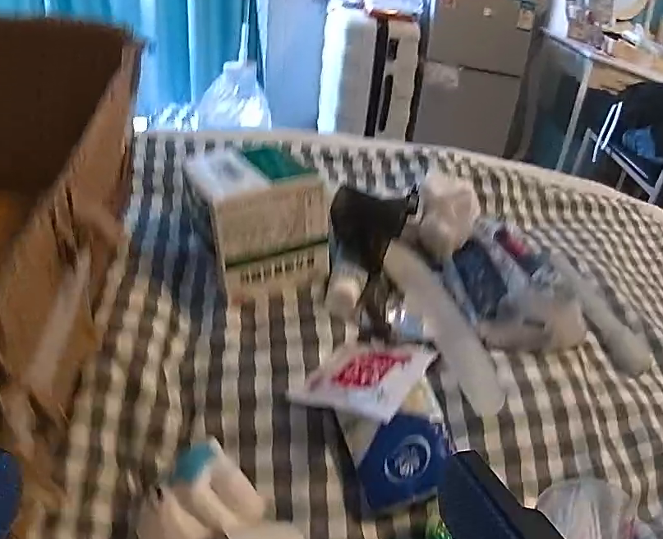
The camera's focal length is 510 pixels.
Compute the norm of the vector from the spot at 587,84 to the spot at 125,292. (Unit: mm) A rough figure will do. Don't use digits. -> one thousand seven hundred fifty-six millimetres
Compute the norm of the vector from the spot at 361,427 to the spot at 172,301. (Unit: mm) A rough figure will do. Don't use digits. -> one hundred sixty-four millimetres
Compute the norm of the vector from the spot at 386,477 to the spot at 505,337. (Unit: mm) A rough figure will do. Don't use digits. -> one hundred fifty-six millimetres
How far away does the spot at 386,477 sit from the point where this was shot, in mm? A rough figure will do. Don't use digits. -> two hundred forty-four millimetres
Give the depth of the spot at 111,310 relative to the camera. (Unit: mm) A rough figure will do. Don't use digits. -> three hundred thirteen millimetres
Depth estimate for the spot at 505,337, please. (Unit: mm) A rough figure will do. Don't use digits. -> three hundred fifty millimetres
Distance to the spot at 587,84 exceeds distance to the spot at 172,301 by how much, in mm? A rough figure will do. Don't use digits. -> one thousand two hundred three millimetres
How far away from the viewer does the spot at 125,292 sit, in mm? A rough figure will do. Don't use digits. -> three hundred thirty-one millimetres
